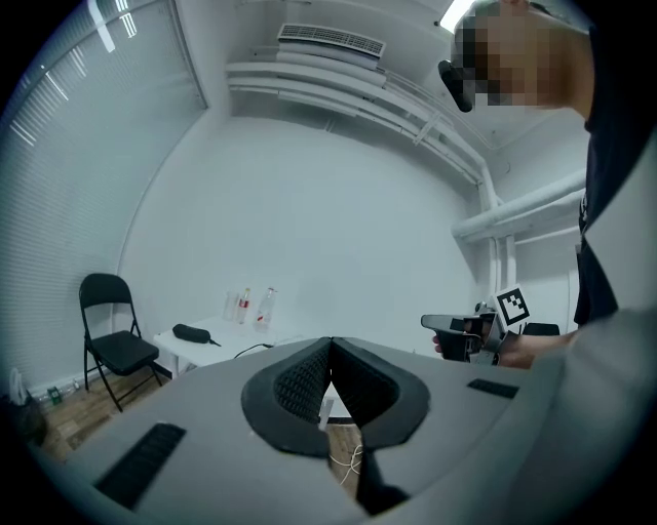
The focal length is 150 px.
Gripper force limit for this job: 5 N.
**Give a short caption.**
Gripper view of a white room with a person

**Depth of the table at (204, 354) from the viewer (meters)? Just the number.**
0.46

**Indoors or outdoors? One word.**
Indoors

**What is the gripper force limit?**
5 N

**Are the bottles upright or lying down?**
upright

